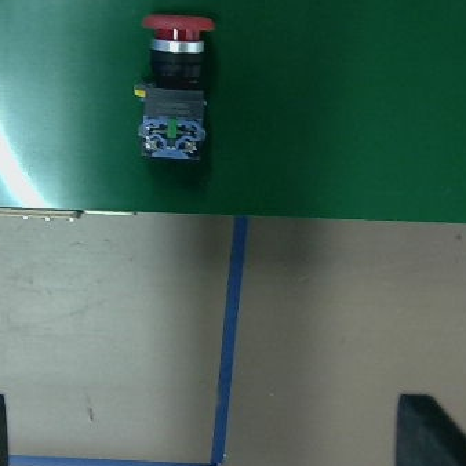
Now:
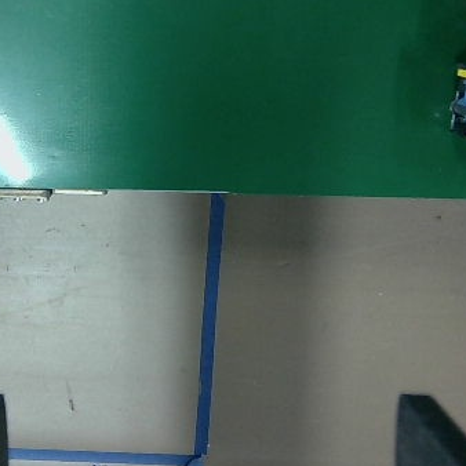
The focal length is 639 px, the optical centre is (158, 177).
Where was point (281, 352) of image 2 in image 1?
[299, 366]
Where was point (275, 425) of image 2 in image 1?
[290, 437]
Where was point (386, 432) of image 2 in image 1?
hidden
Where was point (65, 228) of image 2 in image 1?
[89, 242]
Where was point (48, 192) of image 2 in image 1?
[79, 212]
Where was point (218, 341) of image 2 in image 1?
[237, 355]
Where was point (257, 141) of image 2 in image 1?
[285, 166]
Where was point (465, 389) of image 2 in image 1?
out of view
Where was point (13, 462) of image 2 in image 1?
out of view
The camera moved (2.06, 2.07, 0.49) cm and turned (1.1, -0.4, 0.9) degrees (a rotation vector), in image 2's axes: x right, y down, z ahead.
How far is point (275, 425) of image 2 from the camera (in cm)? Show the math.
Same point in image 1: (290, 437)
Lens distortion: small
With the camera's turn undone = (290, 437) rotated by (-1.1, 0.4, -0.9) degrees = (300, 450)
Disparity in x = 300 - 275 = 25 px
Pixels from centre = 300 - 158 = 142 px
Depth = (focal length × move right - pixels from centre × move ahead) / disparity = (639 × 2.06 - 142 × 0.49) / 25 = (1316.34 - 69.58) / 25 = 1246.76 / 25 = 49.9 cm
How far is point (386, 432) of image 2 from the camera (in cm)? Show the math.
Same point in image 1: hidden, so can't triangulate
Depth ≈ 49.8 cm
